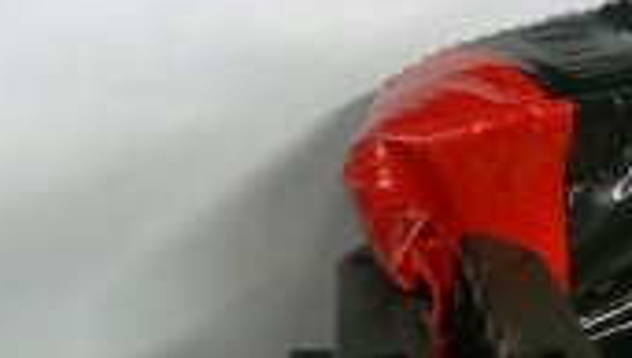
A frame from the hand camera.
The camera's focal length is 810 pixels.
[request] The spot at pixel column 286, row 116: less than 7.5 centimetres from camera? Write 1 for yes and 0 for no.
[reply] 0
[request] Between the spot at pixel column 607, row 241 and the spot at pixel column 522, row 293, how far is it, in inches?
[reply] 0.8 inches
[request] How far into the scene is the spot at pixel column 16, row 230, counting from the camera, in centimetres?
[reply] 12.5 centimetres
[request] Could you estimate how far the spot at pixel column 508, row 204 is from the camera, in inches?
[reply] 3.7 inches
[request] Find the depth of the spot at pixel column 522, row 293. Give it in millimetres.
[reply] 82 millimetres
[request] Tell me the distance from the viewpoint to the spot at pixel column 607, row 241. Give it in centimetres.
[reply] 9.7 centimetres
